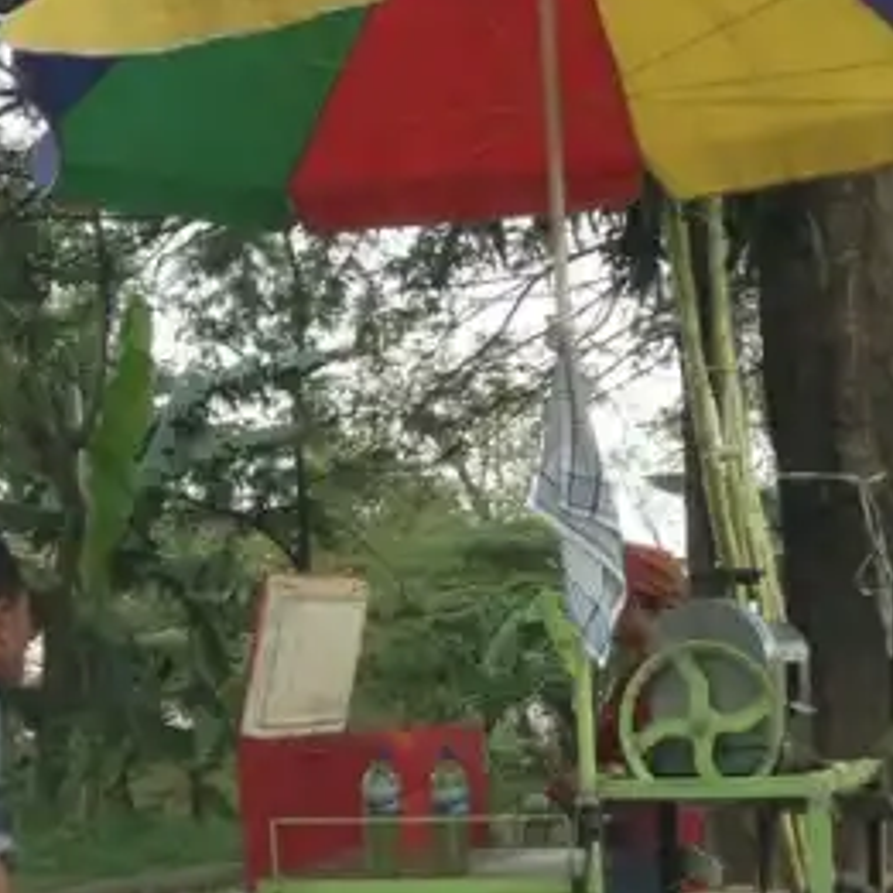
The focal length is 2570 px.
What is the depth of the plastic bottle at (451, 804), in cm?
607.0
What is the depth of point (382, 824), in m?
5.87
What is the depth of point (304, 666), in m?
6.02
